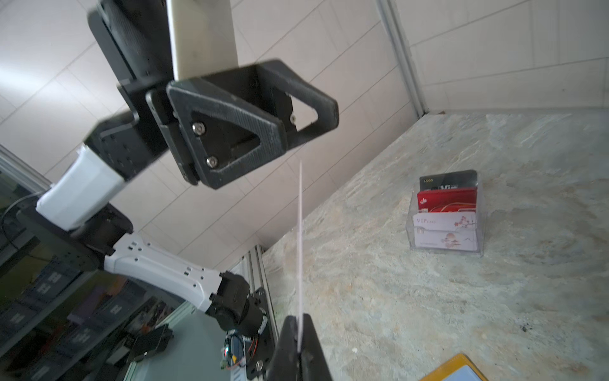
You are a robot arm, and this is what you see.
Please give distance of the spot at x=201, y=116 from the spot at x=310, y=97. Report lengths in millimeters. Answer in JSON.
Answer: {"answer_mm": 69}
Please give distance of the spot at x=89, y=320 from the spot at x=459, y=33. Report lengths in millimeters. Answer in JSON.
Answer: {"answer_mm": 2889}
Please give distance of the spot at x=283, y=200 from the spot at x=515, y=154. Report lengths in millimeters. Answer in JSON.
Answer: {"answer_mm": 592}
Range to the spot at x=283, y=200, in millimeters? Answer in JSON.
Answer: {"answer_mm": 765}
So how far away from us is the spot at x=310, y=97 in this picture, in millimeters? Answer in JSON.
Answer: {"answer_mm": 133}
